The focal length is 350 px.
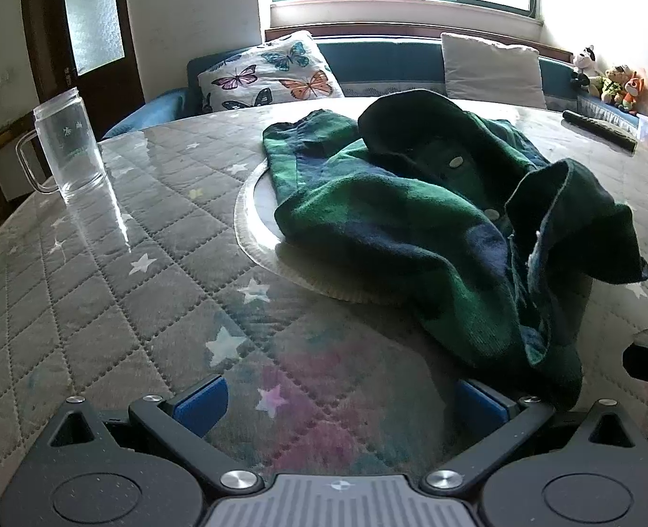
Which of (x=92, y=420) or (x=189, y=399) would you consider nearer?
(x=92, y=420)

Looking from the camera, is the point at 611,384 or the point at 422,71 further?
the point at 422,71

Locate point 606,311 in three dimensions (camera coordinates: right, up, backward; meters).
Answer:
(0.188, -0.028, -0.179)

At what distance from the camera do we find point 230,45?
5.548 ft

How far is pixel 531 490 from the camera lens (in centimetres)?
4.9

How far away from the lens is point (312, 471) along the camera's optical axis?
13.2 centimetres

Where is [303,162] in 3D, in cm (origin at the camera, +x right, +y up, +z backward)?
(-2.2, 10.7, -36.2)

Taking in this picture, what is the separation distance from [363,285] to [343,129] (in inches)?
9.69

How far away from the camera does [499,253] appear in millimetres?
151

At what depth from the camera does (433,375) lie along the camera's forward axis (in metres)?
0.163

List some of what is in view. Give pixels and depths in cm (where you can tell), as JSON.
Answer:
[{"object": "dark remote-like bar", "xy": [601, 129], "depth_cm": 47.9}, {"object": "butterfly pillow", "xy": [269, 77], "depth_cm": 146.5}, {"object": "round glass disc", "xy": [254, 215]}, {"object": "round quilted table", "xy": [150, 291], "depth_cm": 23.0}, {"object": "clear glass mug", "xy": [67, 148]}]

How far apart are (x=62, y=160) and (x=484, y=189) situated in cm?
49.8

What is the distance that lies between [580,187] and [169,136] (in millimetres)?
584

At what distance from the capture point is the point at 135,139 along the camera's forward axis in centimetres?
55.8

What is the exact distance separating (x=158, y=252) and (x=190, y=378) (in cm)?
13.2

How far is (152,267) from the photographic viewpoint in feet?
0.823

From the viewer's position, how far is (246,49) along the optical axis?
5.466 ft

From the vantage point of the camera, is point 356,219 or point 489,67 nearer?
point 356,219
